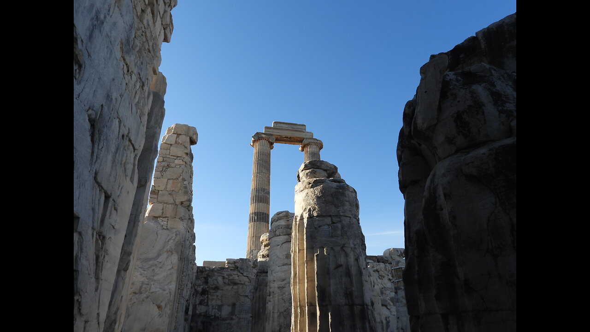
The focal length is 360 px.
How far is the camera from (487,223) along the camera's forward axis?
1.79m

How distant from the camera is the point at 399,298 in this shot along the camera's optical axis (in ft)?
51.7

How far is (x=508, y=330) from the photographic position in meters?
1.64

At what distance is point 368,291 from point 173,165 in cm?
521

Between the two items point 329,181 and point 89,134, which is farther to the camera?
point 329,181

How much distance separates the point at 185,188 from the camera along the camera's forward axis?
27.8 ft

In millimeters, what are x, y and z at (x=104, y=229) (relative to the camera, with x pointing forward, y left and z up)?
(3199, 1687, -562)

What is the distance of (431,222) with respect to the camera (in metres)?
2.05

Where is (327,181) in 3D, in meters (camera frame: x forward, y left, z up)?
(7.46, -0.67, -0.32)

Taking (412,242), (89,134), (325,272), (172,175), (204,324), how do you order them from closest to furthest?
1. (412,242)
2. (89,134)
3. (325,272)
4. (172,175)
5. (204,324)

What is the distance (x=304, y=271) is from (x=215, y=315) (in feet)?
18.3

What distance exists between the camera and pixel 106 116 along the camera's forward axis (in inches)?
119

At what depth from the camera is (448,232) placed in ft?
6.37

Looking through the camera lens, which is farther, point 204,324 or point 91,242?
point 204,324

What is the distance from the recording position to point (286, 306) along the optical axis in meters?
9.42

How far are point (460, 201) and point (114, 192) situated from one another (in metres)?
2.96

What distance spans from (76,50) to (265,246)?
1099 centimetres

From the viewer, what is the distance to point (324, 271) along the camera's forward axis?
6.80 metres

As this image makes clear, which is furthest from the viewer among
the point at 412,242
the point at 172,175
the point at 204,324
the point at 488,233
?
the point at 204,324

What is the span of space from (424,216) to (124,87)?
2934 mm

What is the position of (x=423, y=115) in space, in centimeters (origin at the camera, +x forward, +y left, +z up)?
(220, -79, 31)

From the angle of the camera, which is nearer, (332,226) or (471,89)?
(471,89)

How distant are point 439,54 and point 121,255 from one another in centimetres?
380
